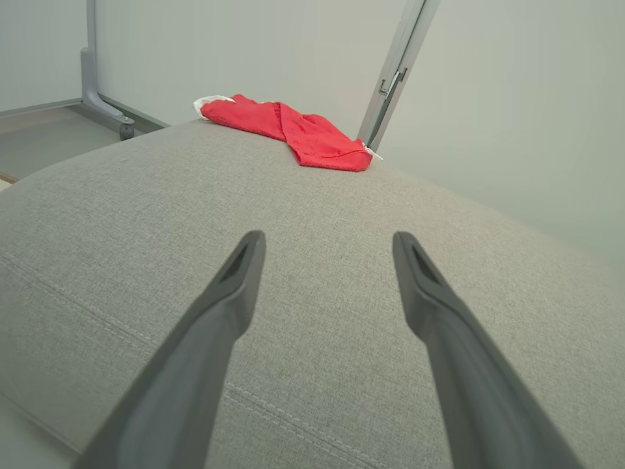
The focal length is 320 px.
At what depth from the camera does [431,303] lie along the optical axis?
7.5cm

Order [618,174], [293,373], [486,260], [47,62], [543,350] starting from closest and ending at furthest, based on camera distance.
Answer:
[293,373] < [543,350] < [486,260] < [618,174] < [47,62]

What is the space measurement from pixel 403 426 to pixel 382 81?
2.472ft

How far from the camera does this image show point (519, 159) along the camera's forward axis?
28.90 inches

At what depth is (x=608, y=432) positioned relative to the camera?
23.5cm

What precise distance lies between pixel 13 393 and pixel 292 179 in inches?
13.66

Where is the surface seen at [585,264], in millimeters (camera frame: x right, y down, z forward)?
(386, 42, 430)

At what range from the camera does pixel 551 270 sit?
1.250 ft

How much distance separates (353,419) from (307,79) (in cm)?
81.0

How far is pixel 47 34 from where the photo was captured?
86.2cm

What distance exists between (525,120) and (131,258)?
0.818m

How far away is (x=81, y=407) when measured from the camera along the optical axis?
0.251 m

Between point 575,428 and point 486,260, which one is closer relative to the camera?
point 575,428

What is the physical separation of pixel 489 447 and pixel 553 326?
0.325 m

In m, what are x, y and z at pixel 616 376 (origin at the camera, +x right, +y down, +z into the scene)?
(0.274, 0.129, 0.271)

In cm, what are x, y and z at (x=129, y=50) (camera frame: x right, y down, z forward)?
(-57.7, -58.2, 96.9)

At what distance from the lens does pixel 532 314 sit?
12.01 inches

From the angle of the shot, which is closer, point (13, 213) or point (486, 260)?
point (13, 213)

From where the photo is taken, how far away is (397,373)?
0.783ft

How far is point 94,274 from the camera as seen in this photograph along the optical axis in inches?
9.83

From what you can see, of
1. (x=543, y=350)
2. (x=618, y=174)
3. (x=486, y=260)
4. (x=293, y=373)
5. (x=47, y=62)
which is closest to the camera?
(x=293, y=373)

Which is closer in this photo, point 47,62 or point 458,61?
point 458,61

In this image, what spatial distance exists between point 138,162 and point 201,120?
18.6cm
